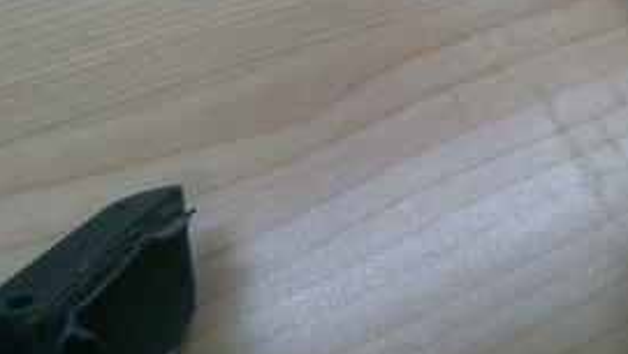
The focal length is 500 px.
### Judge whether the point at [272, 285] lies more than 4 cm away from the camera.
Yes

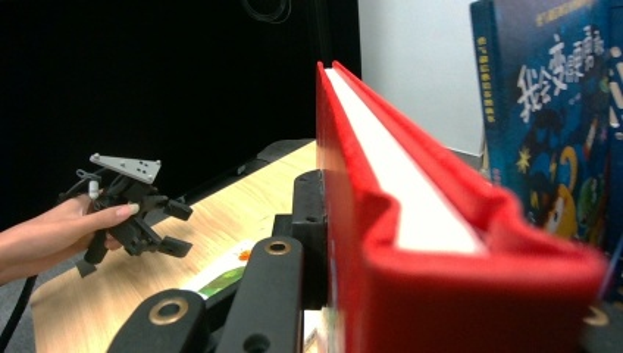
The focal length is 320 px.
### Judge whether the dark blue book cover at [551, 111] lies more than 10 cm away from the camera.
Yes

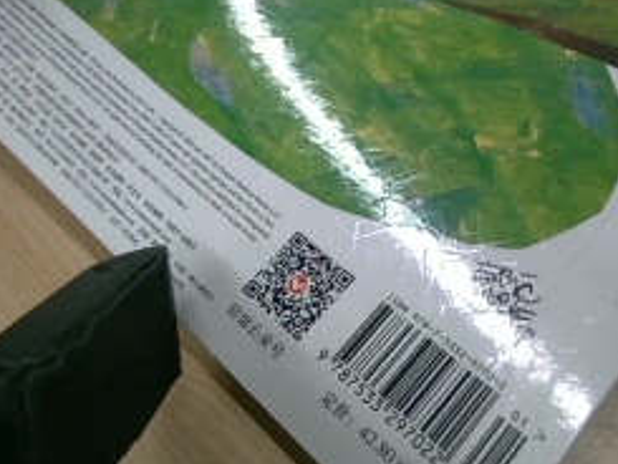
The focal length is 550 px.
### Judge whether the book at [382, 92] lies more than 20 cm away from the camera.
No

